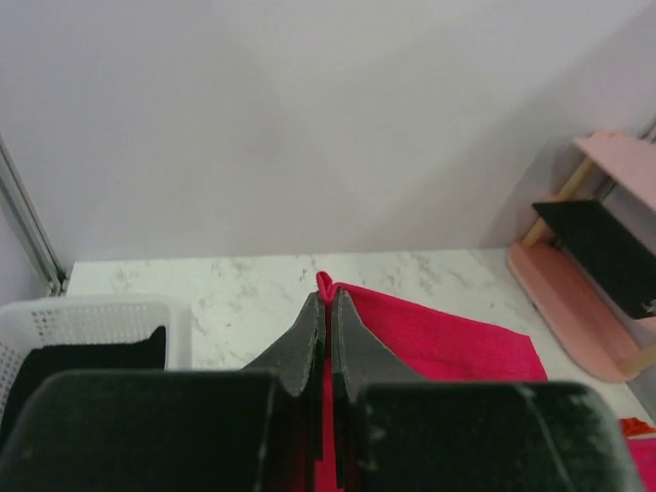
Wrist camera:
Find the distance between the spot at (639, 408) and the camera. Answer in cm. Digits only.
81.1
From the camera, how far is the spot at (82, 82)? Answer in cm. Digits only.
54.5
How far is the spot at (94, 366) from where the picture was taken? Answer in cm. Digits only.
62.8
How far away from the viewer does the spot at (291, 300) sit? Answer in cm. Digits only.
82.3
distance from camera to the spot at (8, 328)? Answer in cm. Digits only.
58.9
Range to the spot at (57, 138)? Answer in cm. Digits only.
59.5
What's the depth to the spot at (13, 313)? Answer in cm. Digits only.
59.1
